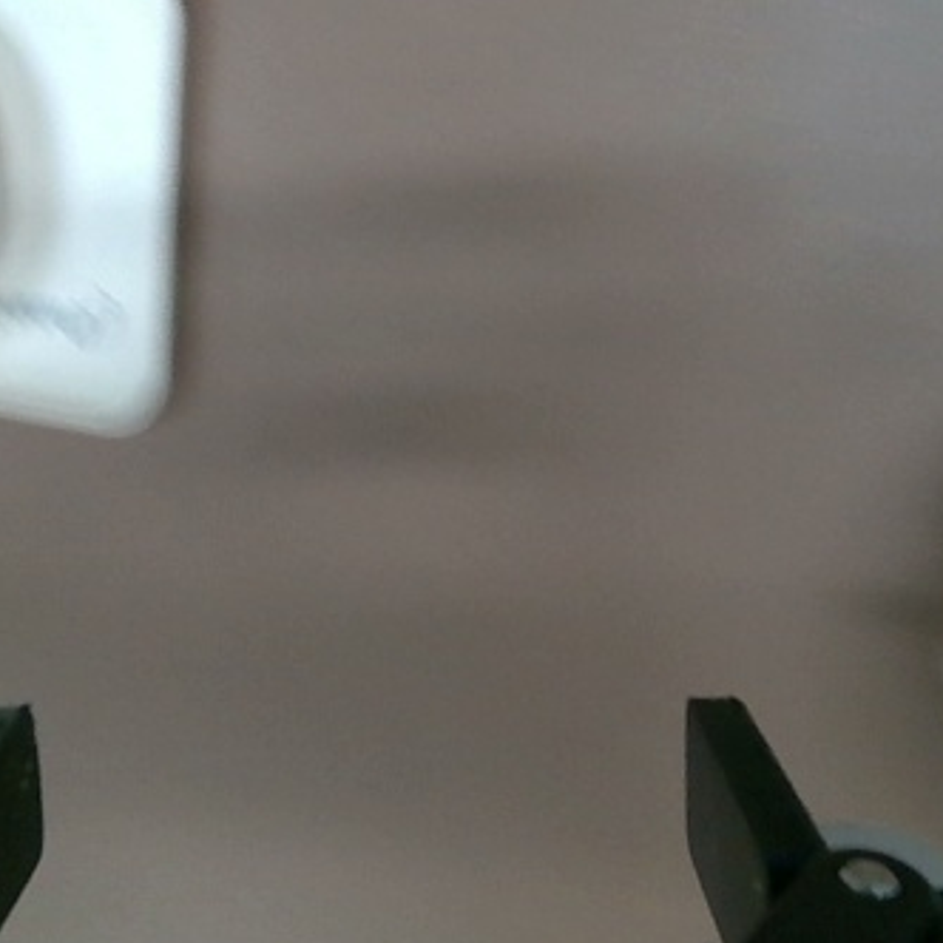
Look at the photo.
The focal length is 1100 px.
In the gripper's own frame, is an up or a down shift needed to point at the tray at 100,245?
up
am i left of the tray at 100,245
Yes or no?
no
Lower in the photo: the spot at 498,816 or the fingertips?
the spot at 498,816
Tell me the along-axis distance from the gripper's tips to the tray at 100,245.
35.2 centimeters
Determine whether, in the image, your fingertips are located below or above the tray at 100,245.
below
